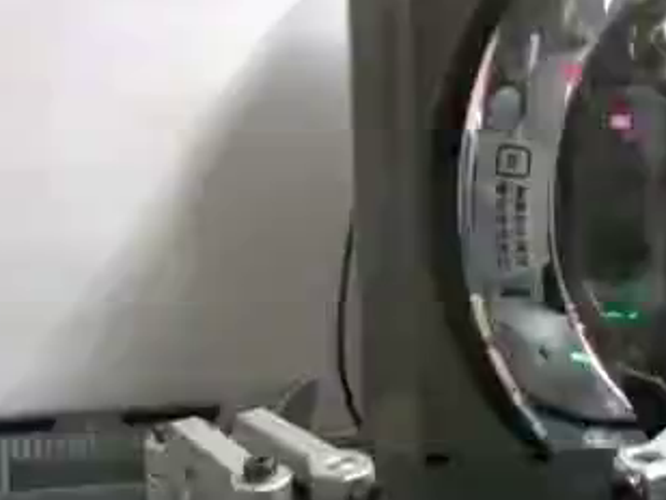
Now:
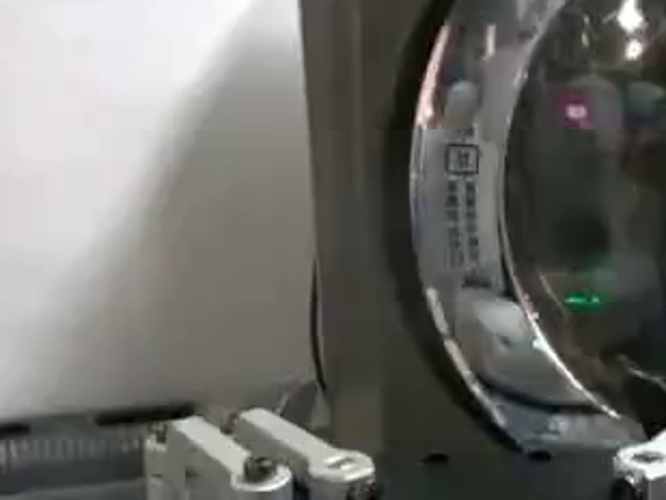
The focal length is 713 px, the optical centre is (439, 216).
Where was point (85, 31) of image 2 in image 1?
[126, 31]
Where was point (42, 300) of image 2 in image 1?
[72, 297]
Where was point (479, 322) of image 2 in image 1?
[519, 331]
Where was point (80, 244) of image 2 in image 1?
[113, 242]
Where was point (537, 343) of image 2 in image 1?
[579, 356]
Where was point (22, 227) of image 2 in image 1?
[56, 223]
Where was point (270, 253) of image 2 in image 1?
[300, 258]
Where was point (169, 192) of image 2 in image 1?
[202, 194]
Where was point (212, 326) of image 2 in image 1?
[239, 329]
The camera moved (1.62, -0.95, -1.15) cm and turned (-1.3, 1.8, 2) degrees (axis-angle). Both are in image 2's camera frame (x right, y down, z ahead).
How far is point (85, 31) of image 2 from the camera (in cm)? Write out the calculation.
Same point in image 1: (126, 31)
Lens distortion: small
With the camera's turn undone = (126, 31) rotated by (1.3, -1.8, -2) degrees = (90, 22)
Parallax in y = 22 - 31 = -9 px, too small to triangulate
Depth by eye ≈ 110.3 cm
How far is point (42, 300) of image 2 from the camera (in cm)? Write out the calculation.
Same point in image 1: (72, 297)
Lens distortion: small
With the camera's turn undone = (72, 297) rotated by (1.3, -1.8, -2) degrees = (47, 295)
Parallax in x = 47 - 42 = 5 px, too small to triangulate
Depth by eye ≈ 114.8 cm
